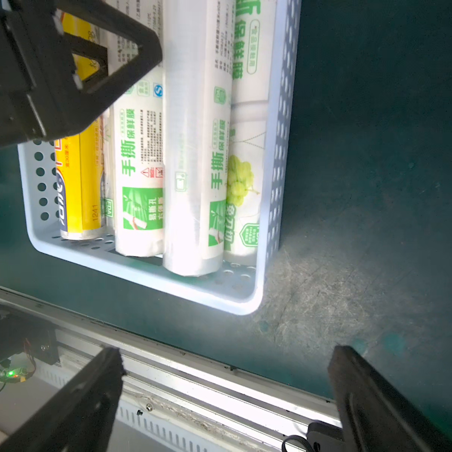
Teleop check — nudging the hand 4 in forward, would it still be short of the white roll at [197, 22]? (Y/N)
Y.

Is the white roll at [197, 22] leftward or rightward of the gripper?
My answer: left.

